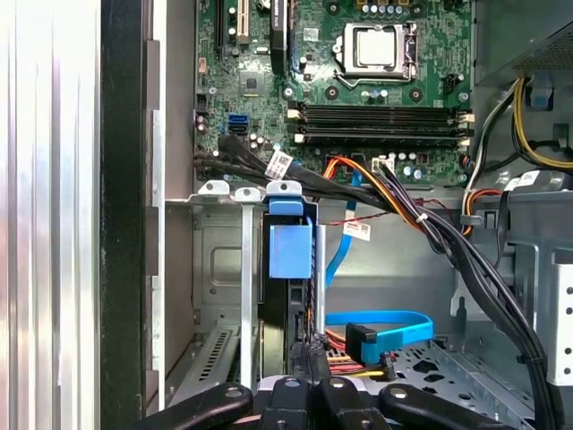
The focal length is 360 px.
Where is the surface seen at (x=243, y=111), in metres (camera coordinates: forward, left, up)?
(0.310, 0.036, 0.095)

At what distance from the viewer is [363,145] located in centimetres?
30.5

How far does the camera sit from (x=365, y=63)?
0.31m

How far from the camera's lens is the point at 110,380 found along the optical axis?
0.16m

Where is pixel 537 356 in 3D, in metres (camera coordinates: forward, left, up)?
(0.201, -0.144, -0.078)

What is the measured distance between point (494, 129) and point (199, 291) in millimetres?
308

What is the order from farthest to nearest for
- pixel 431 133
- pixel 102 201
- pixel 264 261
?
pixel 431 133, pixel 264 261, pixel 102 201

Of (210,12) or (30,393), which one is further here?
(210,12)

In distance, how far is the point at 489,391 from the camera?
23.2 cm

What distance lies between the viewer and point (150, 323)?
16.3 centimetres

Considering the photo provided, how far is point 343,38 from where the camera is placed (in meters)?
0.31

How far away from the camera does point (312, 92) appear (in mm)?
311

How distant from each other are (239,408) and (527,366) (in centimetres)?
18.9

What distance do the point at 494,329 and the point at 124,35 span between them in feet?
1.05

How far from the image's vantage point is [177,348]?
0.854 feet

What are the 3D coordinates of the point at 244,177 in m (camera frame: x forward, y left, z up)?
(0.260, 0.030, 0.031)

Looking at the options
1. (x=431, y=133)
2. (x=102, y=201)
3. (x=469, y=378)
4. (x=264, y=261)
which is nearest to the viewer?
(x=102, y=201)

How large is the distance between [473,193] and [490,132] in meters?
0.06

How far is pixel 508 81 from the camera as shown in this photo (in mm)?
309

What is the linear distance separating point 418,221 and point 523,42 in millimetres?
154

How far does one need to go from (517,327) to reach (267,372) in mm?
149

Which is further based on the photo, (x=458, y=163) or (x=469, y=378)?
(x=458, y=163)

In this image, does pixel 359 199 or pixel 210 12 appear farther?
pixel 210 12
